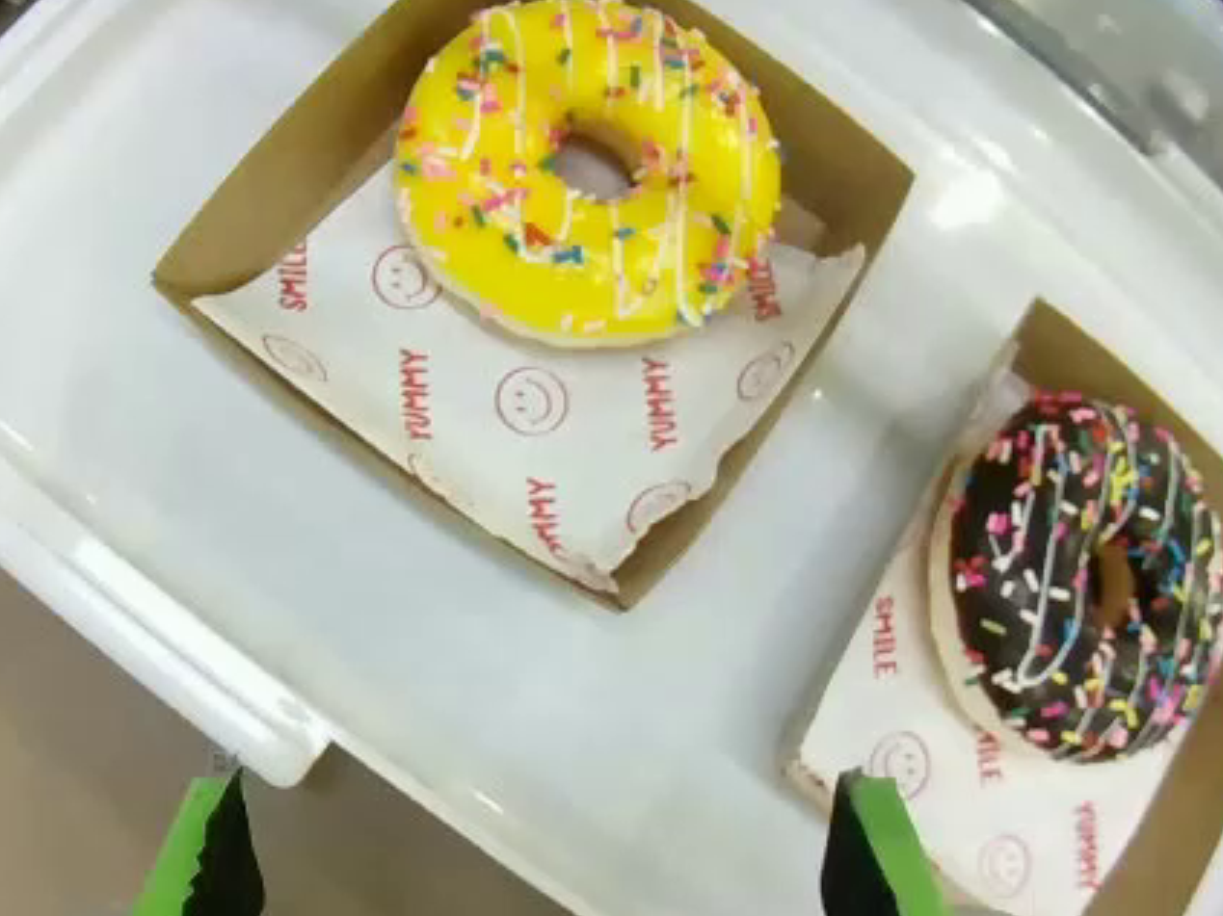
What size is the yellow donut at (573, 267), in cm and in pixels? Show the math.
Physical span ≈ 8.9 cm
Edge pixels: (418, 87), (752, 253)
Span in the image = √((752 − 418)² + (253 − 87)²) = 373 px
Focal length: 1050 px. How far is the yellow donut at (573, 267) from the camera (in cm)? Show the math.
Distance = focal length × physical span ÷ span in the image = 1050 × 8.9 ÷ 373 = 25.1 cm
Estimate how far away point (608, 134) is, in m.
0.24
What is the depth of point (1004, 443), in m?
0.24
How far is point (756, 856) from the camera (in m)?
0.24
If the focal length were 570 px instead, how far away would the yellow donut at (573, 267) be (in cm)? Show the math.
Distance = focal length × physical span ÷ span in the image = 570 × 8.9 ÷ 373 = 13.6 cm
